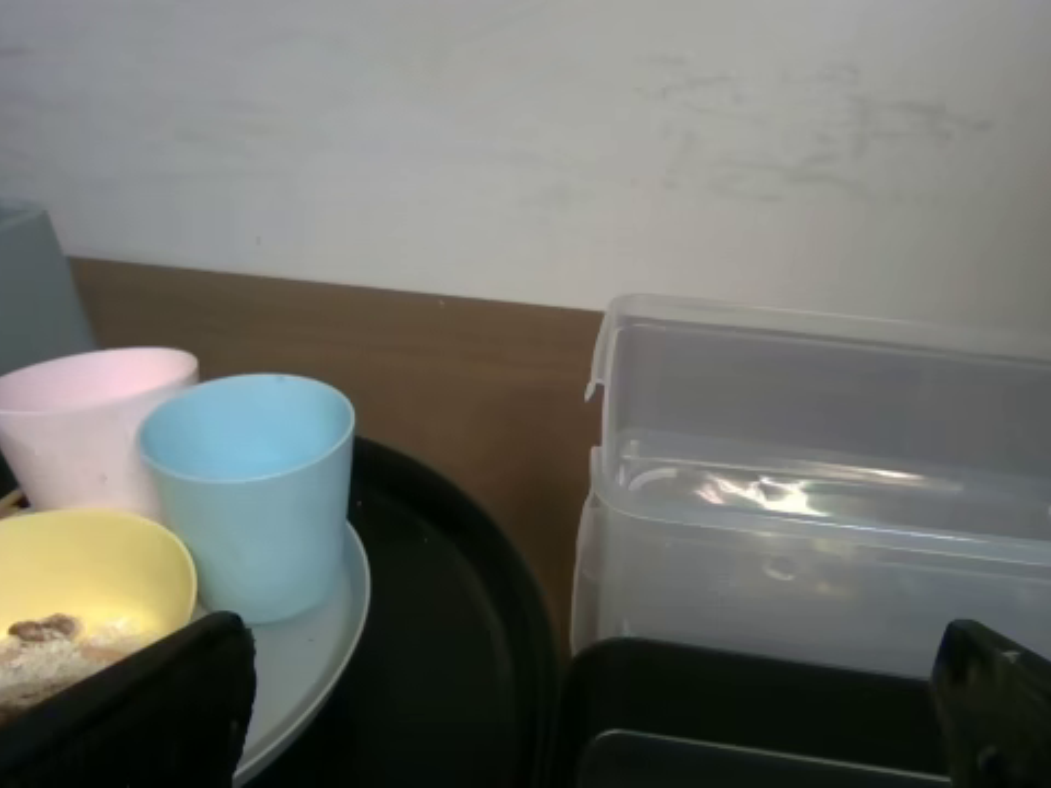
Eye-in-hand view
**What's the overall length of the blue cup?
[A] 0.098 meters [B] 0.030 meters [C] 0.054 meters**
[A] 0.098 meters

**How wide do my fingers need to spread to hold the blue cup?
[A] 0.070 meters [B] 0.037 meters**
[A] 0.070 meters

**How far does the blue cup seen at x=248, y=438 sit from the yellow bowl seen at x=93, y=565?
[A] 0.072 meters [B] 0.035 meters**
[A] 0.072 meters

